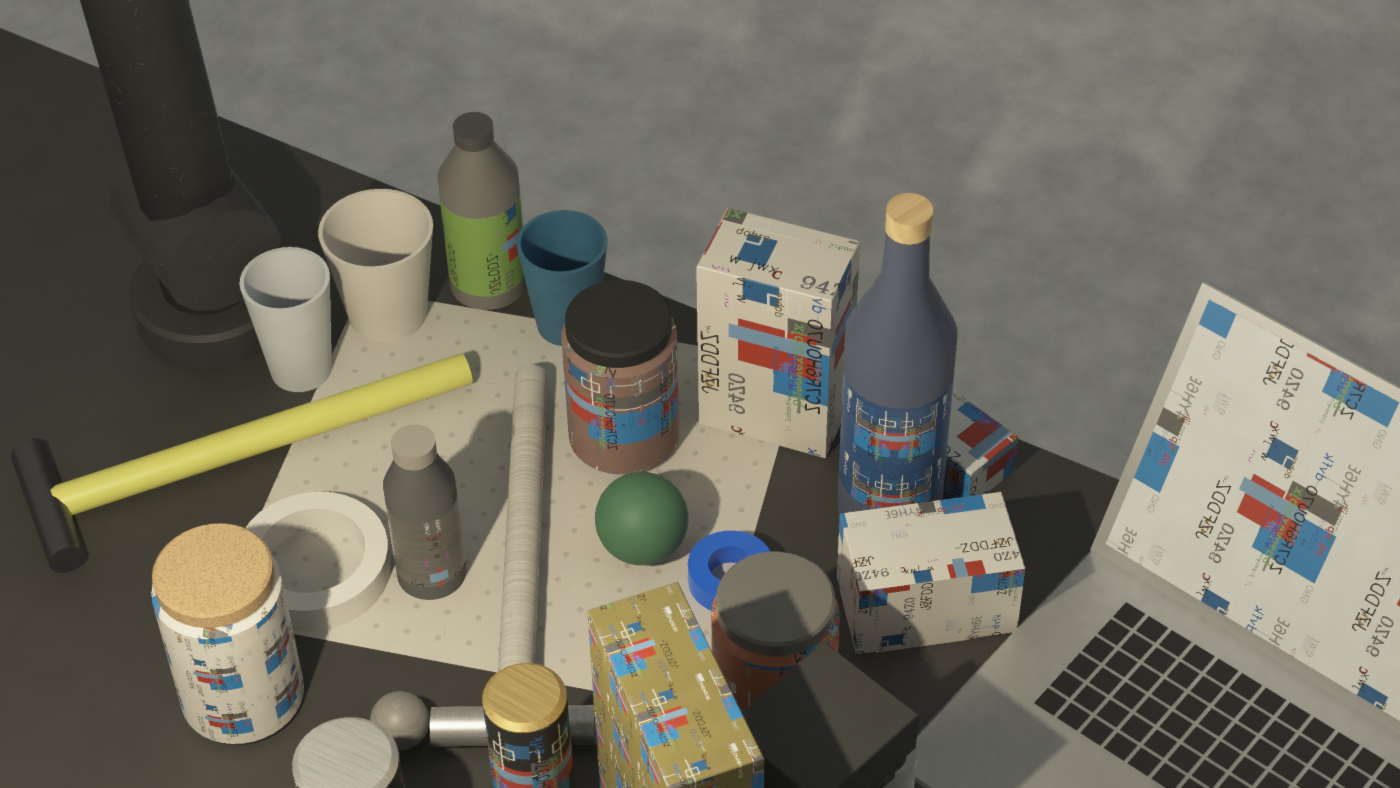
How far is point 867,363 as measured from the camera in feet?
5.74

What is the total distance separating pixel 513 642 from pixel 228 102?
1894 millimetres

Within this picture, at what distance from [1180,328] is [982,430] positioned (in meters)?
1.39

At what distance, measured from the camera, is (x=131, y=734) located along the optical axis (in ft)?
5.84

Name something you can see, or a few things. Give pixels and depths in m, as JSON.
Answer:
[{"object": "ball", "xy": [641, 518], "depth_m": 1.824}, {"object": "hammer", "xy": [208, 453], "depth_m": 1.917}]

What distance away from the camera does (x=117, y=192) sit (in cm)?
196.0

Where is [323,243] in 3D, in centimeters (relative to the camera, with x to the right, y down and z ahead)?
(-28.2, -11.3, 196.0)

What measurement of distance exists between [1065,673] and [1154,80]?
1.89 meters

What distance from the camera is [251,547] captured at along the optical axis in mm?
1702

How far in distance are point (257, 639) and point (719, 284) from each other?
16.09 inches

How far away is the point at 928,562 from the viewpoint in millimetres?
1777

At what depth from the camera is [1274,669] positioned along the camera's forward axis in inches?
70.51

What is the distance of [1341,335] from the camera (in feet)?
10.57

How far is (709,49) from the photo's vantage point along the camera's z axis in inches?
141.44

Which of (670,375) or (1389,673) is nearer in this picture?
(1389,673)

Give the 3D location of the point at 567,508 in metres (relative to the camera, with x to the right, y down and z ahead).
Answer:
(-0.097, 0.084, 1.908)

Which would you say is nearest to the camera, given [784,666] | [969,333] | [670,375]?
[784,666]
